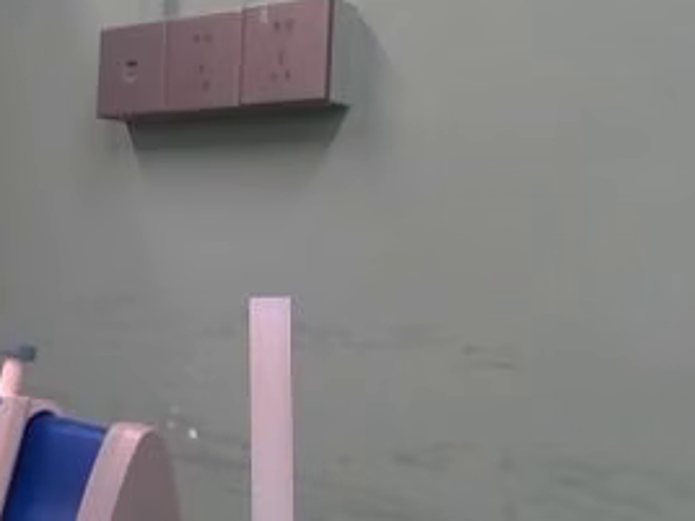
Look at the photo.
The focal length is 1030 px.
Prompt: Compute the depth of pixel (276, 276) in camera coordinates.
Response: 875 millimeters

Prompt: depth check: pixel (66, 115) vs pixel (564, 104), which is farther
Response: pixel (66, 115)

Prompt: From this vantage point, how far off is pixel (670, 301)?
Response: 710 millimeters

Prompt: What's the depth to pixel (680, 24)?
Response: 715 millimeters

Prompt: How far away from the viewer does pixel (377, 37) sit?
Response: 833 millimeters

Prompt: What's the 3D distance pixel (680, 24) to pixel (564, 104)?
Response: 91 millimeters

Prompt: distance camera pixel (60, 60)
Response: 1030 millimeters

